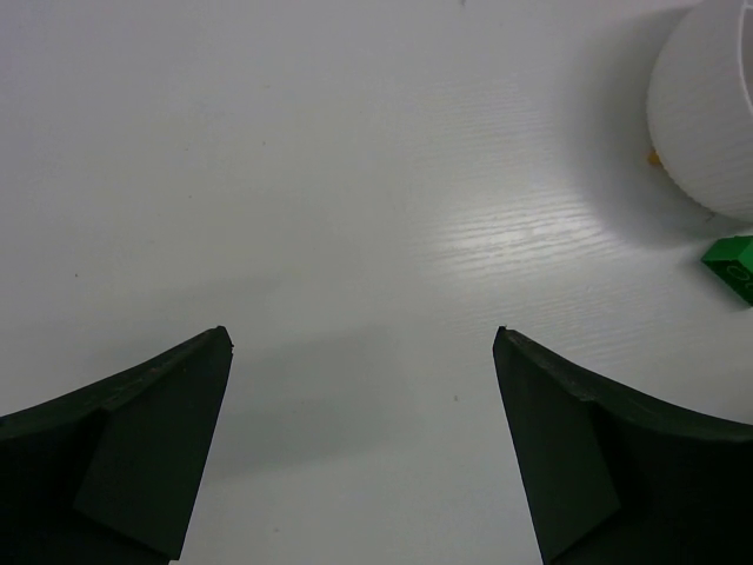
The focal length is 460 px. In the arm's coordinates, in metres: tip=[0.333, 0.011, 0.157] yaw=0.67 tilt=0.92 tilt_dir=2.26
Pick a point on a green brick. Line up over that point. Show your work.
Green brick: pixel (727, 258)
Where the gripper would land: (374, 322)
Gap right in the picture ≈ 0.215 m
Gap up in the picture ≈ 0.038 m
Picture right, in the arm's axes = (cos(yaw), sin(yaw)) = (cos(0.67), sin(0.67)) = (0.784, 0.621)
Picture up, in the arm's axes = (-sin(yaw), cos(yaw)) = (-0.621, 0.784)
Move = gap right × picture right + gap up × picture up = 0.215 × (0.784, 0.621) + 0.038 × (-0.621, 0.784) = (0.145, 0.163) m
Target = tip + move = (0.333, 0.011) + (0.145, 0.163) = (0.478, 0.174) m
Length of the move = √(0.145² + 0.163²) = 0.218 m
Lined up already (within 0.02 m)? 0.218 ≥ 0.02, so no
